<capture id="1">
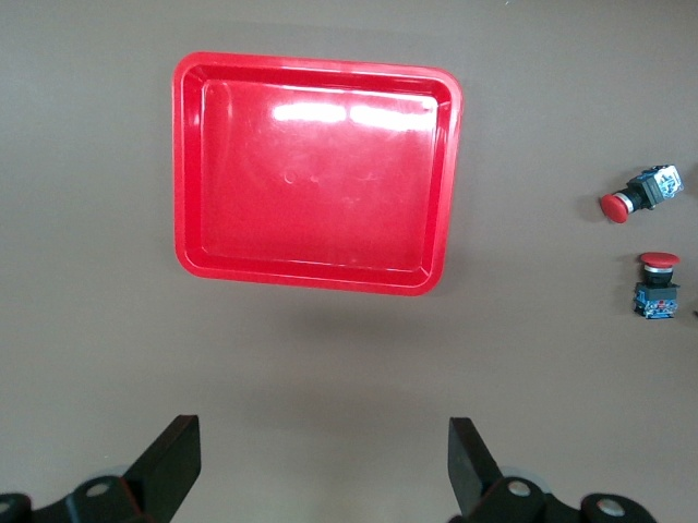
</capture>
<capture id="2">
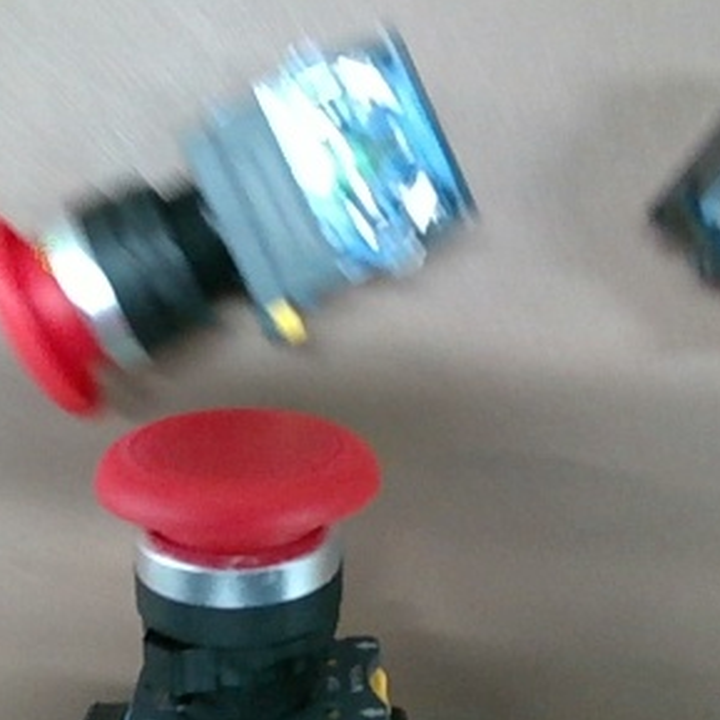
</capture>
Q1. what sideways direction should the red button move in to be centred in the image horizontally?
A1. right

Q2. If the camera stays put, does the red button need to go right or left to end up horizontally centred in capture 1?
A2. left

